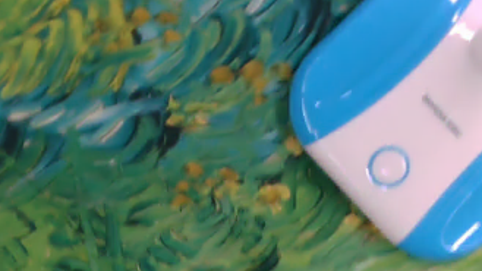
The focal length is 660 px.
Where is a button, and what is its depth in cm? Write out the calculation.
Pixel: (388, 164)
Edge pixels: (368, 166), (408, 166)
Apparent size = 408 - 368 = 40 px
True size: about 2.6 cm
Depth = focal length * true size / apparent size = 660 * 2.6 / 40 = 42.9 cm
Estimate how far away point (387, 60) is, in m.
0.43
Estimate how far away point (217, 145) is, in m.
0.45
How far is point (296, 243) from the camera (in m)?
0.46
